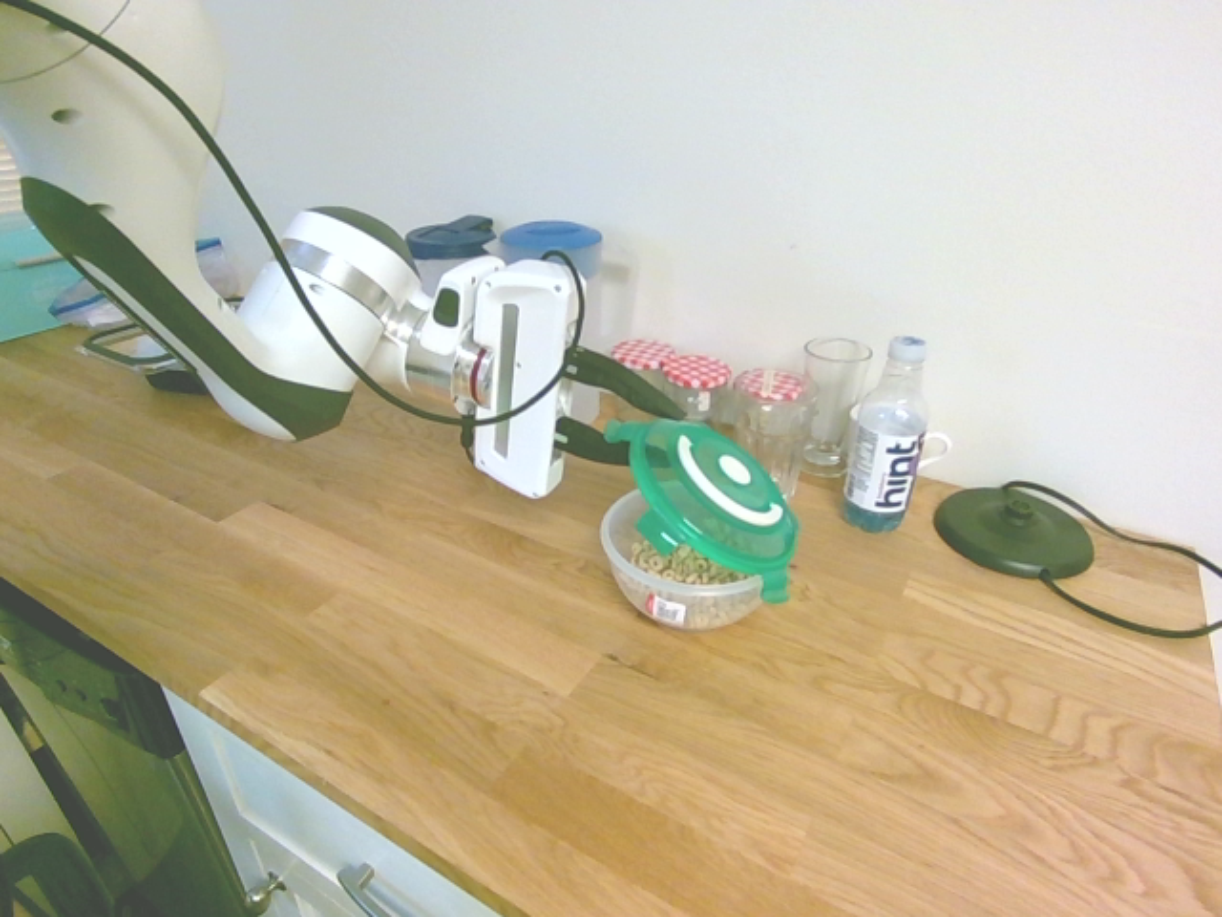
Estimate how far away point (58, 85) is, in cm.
31.7
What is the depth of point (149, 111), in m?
0.345
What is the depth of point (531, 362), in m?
0.581
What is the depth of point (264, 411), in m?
0.508
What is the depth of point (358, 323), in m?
0.542
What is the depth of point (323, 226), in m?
0.530
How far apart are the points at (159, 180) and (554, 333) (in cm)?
26.8
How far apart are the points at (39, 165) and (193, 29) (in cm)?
9.7
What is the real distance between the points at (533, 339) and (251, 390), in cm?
20.0
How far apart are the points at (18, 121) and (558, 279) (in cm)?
31.0
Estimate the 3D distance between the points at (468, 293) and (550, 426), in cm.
12.4
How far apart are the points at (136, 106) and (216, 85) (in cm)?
4.7
